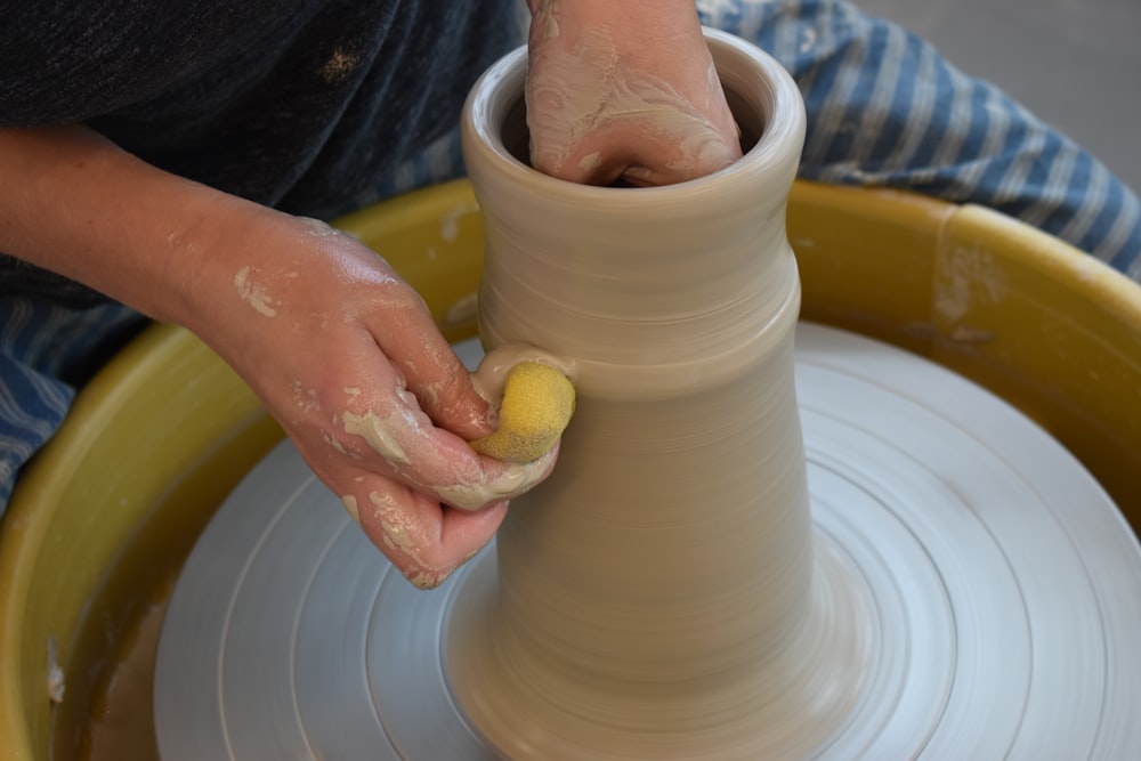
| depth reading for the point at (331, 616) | 86.3cm |
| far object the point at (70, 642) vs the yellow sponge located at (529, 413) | the point at (70, 642) |
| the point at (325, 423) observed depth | 68.8cm |
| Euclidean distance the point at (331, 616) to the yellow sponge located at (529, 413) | 23.4cm |
